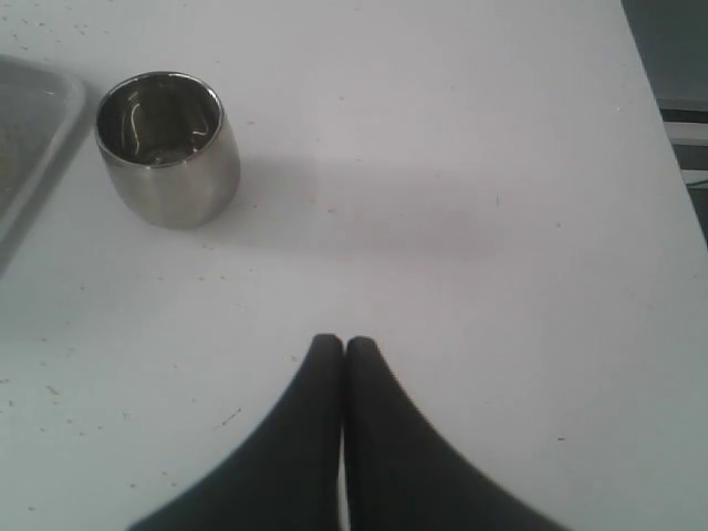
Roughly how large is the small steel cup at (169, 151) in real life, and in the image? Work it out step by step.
Real span: about 10.1 cm
Edge pixels: (142, 74), (195, 225)
Span in the image = sqrt((195 - 142)^2 + (225 - 74)^2) = 160 px
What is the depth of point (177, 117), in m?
0.373
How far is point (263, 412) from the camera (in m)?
0.322
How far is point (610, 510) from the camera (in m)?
0.302
